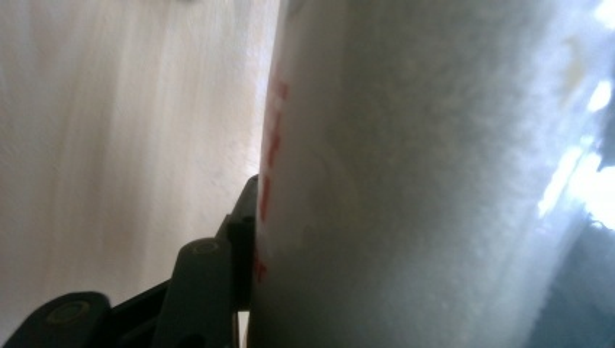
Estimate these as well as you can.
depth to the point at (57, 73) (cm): 12.0
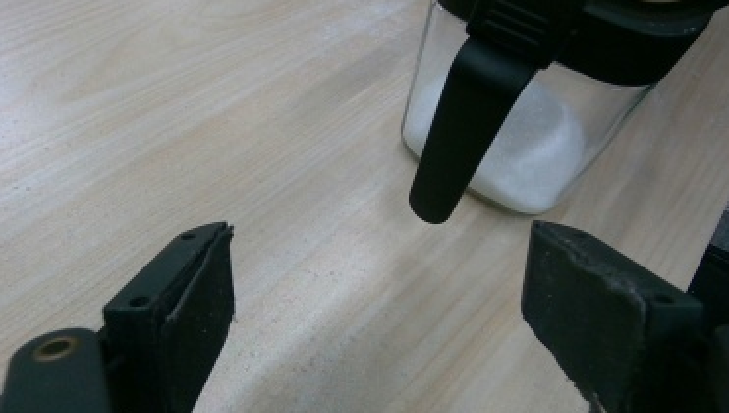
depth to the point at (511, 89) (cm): 10.8
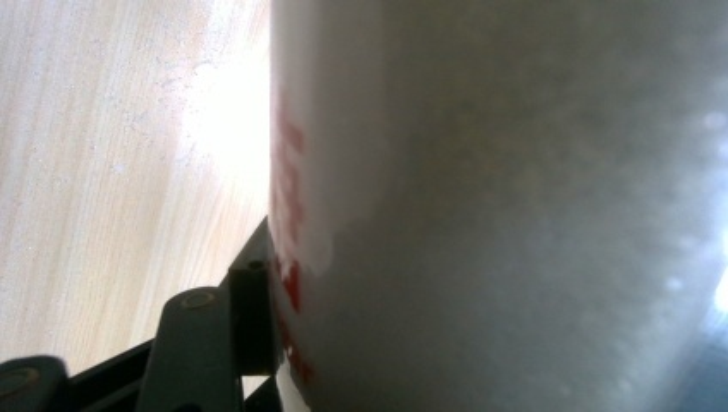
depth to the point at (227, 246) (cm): 29.9
